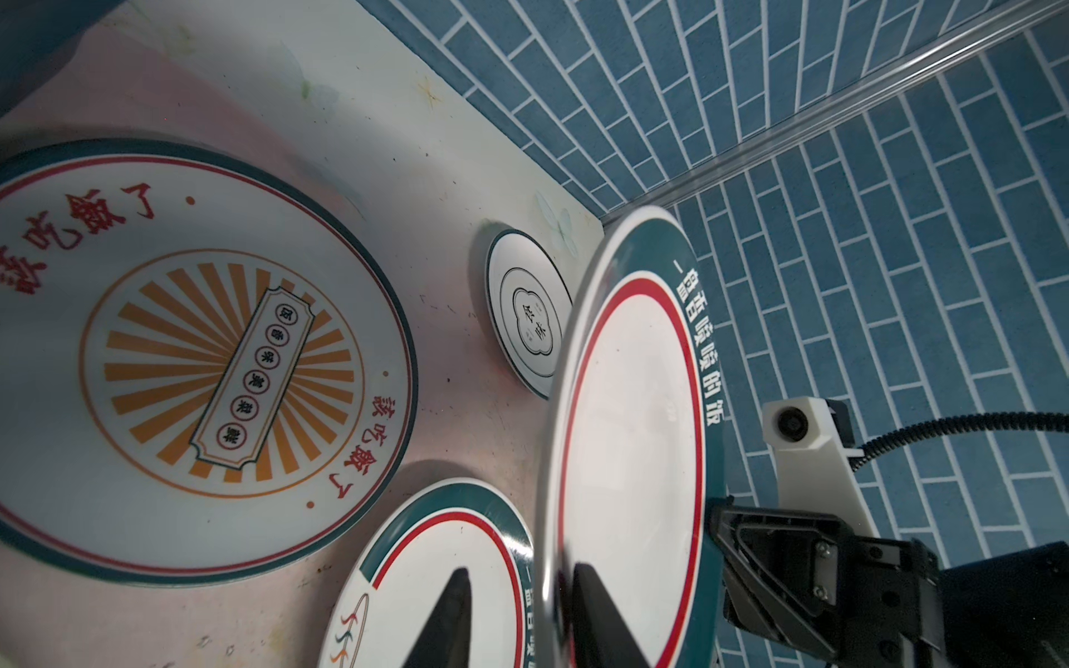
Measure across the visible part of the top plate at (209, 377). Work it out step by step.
True span ≈ 17.8 cm
Opposite edges: (208, 152), (208, 581)
Span in pixels = 581 - 152 = 429 px
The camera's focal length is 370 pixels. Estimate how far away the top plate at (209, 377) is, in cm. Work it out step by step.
Distance = focal length · true span / span in pixels = 370 · 17.8 / 429 = 15.4 cm
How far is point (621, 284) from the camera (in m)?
0.118
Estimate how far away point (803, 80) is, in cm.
55.0
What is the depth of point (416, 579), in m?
0.228
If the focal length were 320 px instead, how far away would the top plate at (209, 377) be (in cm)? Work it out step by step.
Distance = focal length · true span / span in pixels = 320 · 17.8 / 429 = 13.3 cm
